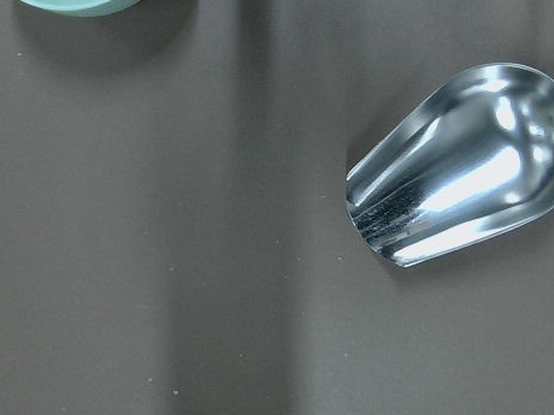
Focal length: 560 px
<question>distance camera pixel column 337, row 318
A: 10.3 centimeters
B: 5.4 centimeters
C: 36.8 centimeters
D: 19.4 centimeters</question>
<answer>C</answer>
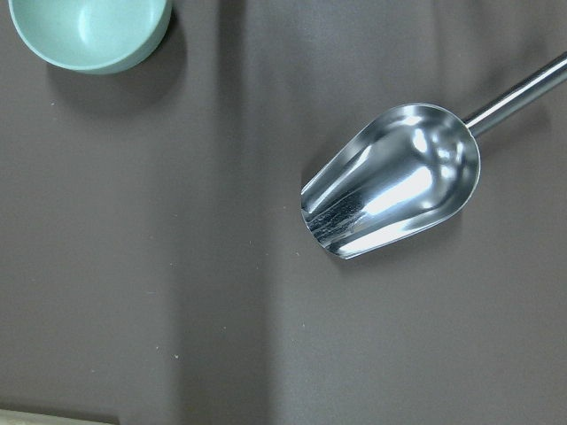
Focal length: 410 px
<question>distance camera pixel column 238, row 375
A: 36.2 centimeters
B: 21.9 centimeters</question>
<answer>A</answer>
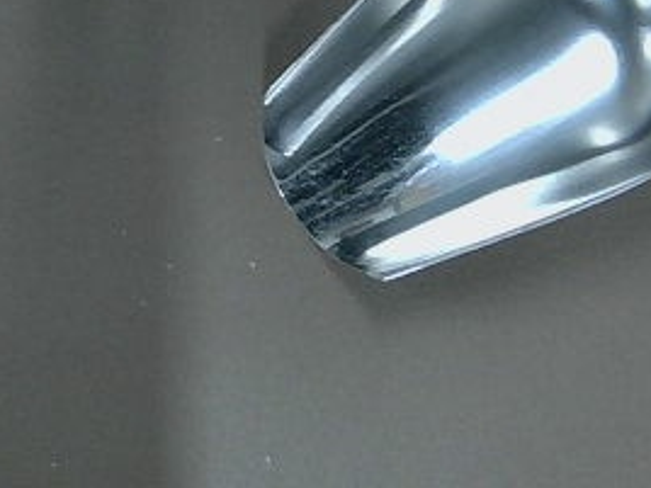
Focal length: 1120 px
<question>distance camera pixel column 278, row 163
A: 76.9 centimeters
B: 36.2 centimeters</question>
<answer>B</answer>
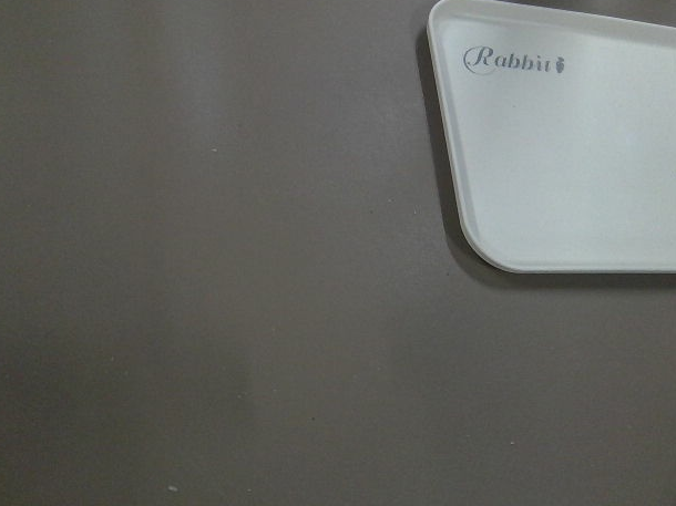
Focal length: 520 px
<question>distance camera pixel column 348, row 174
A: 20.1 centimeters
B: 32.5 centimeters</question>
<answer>B</answer>
